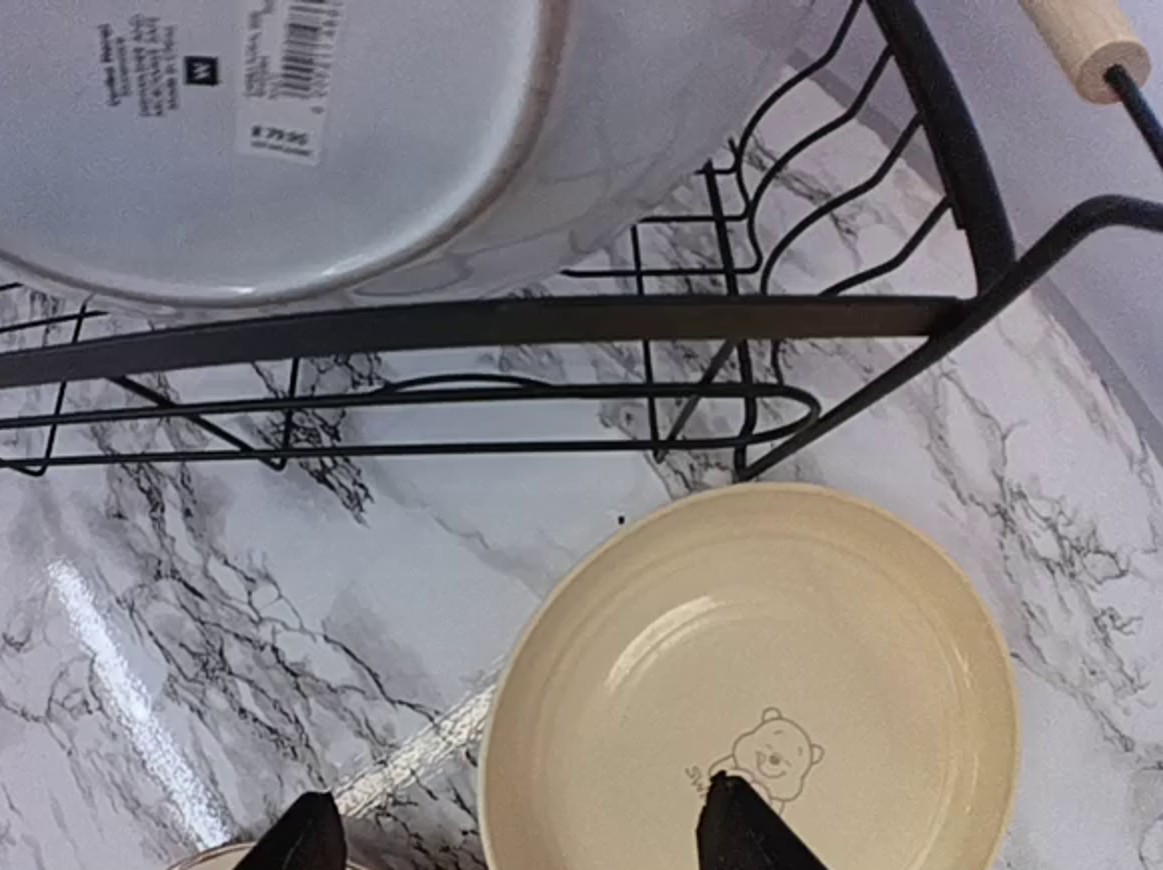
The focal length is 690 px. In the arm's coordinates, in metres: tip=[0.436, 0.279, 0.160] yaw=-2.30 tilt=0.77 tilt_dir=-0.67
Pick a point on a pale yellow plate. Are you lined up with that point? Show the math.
Pale yellow plate: at (773, 635)
Going straight down, the gripper lands at: (536, 744)
Error right in the picture ≈ 0.087 m
Error up in the picture ≈ 0.035 m
Picture right, in the arm's axes = (cos(yaw), sin(yaw)) = (cos(-2.30), sin(-2.30)) = (-0.666, -0.746)
Picture up, in the arm's axes = (-sin(yaw), cos(yaw)) = (0.746, -0.666)
Move = error right * picture right + error up * picture up = 0.087 * (-0.666, -0.746) + 0.035 * (0.746, -0.666) = (-0.032, -0.088) m
Goal = tip + move = (0.436, 0.279) + (-0.032, -0.088) = (0.404, 0.191) m
Length of the move = sqrt((-0.032)^2 + (-0.088)^2) = 0.094 m
Lined up (within 0.02 m)? 0.094 >= 0.02, so no
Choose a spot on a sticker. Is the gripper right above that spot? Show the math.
Sticker: at (289, 35)
Going straight down, the gripper lands at: (536, 744)
Error right in the picture ≈ -0.029 m
Error up in the picture ≈ 0.103 m
Picture right, in the arm's axes = (cos(yaw), sin(yaw)) = (cos(-2.30), sin(-2.30)) = (-0.666, -0.746)
Picture up, in the arm's axes = (-sin(yaw), cos(yaw)) = (0.746, -0.666)
Move = error right * picture right + error up * picture up = -0.029 * (-0.666, -0.746) + 0.103 * (0.746, -0.666) = (0.096, -0.047) m
Goal = tip + move = (0.436, 0.279) + (0.096, -0.047) = (0.532, 0.232) m
Length of the move = sqrt(0.096^2 + (-0.047)^2) = 0.107 m
Lined up (within 0.02 m)? 0.107 >= 0.02, so no
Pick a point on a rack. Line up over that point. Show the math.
Rack: at (39, 375)
Going straight down, the gripper lands at: (536, 744)
Error right in the picture ≈ -0.100 m
Error up in the picture ≈ 0.078 m
Picture right, in the arm's axes = (cos(yaw), sin(yaw)) = (cos(-2.30), sin(-2.30)) = (-0.666, -0.746)
Picture up, in the arm's axes = (-sin(yaw), cos(yaw)) = (0.746, -0.666)
Move = error right * picture right + error up * picture up = -0.100 * (-0.666, -0.746) + 0.078 * (0.746, -0.666) = (0.125, 0.023) m
Goal = tip + move = (0.436, 0.279) + (0.125, 0.023) = (0.561, 0.302) m
Length of the move = sqrt(0.125^2 + 0.023^2) = 0.127 m
Already lined up (within 0.02 m)? 0.127 >= 0.02, so no
